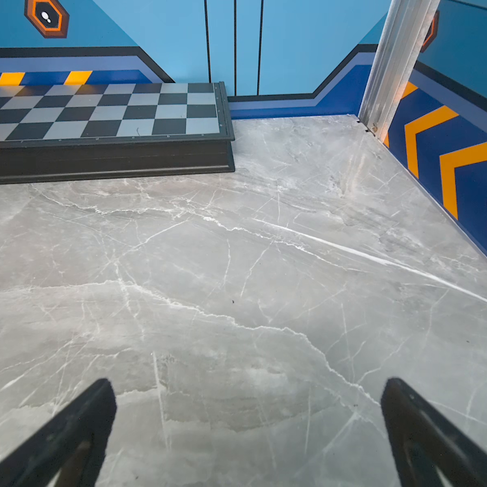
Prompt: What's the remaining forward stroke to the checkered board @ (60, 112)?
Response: Approx. 276 millimeters

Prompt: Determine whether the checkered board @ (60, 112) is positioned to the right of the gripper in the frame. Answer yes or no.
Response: No

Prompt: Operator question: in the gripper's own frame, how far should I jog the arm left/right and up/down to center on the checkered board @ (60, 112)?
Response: 219 millimeters to the left and 68 millimeters up

